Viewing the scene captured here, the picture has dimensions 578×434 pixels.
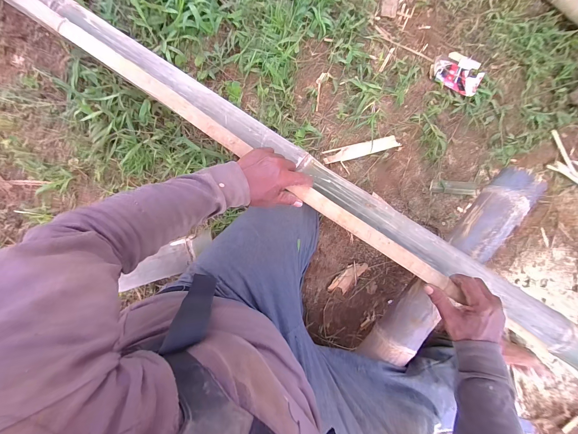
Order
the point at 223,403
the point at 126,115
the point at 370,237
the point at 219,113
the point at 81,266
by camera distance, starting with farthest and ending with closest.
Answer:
the point at 126,115, the point at 219,113, the point at 370,237, the point at 81,266, the point at 223,403

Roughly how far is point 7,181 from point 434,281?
3.296 ft

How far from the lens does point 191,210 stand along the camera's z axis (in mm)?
337

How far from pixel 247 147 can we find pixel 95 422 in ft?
1.31

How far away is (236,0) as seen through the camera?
67.2 cm

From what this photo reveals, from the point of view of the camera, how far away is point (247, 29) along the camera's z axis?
67.2cm

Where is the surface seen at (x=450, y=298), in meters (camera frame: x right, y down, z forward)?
(0.283, 0.142, 0.442)

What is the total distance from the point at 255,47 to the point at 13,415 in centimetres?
77.7

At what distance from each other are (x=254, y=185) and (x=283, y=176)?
0.158 ft

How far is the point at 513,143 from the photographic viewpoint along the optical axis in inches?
29.29

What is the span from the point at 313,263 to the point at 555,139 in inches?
32.14

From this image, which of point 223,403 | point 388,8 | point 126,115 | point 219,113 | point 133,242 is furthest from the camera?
point 388,8

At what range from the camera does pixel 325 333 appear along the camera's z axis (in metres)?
0.68

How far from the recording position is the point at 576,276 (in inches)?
30.44

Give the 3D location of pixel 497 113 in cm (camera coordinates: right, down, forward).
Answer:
(61.4, -30.6, 74.5)

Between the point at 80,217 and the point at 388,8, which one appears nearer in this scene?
the point at 80,217

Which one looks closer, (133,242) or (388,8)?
(133,242)

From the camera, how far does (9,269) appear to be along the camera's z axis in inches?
7.06

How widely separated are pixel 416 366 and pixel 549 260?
574mm

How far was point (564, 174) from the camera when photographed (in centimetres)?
78.8

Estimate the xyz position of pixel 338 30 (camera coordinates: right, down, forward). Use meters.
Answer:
(0.133, -0.505, 0.685)

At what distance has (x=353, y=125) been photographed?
0.70 metres
